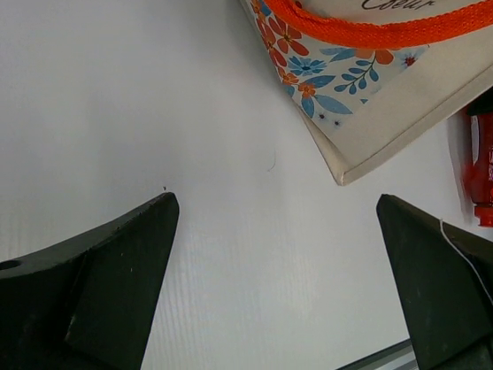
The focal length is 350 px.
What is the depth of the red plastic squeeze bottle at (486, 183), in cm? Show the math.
Actual span ≈ 15.3 cm
Edge pixels: (484, 114), (488, 227)
Span in the image = √((488 − 484)² + (227 − 114)²) = 113 px
Depth = focal length × actual span / span in the image = 350 × 15.3 / 113 = 47.4 cm
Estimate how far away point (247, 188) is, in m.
0.32
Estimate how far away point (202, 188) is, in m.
0.30
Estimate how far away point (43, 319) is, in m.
0.07
